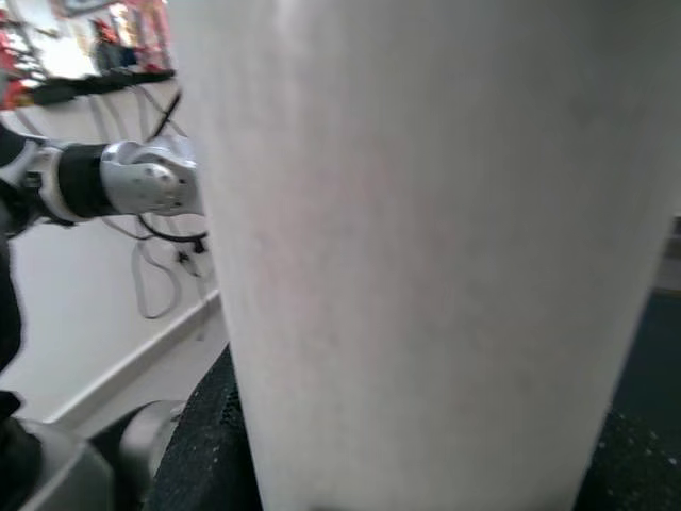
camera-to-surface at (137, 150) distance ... 34.9 centimeters.
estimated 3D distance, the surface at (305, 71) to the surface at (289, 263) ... 2.3 centimeters.
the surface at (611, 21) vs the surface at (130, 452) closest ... The surface at (611, 21).
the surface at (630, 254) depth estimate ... 5.5 centimeters.
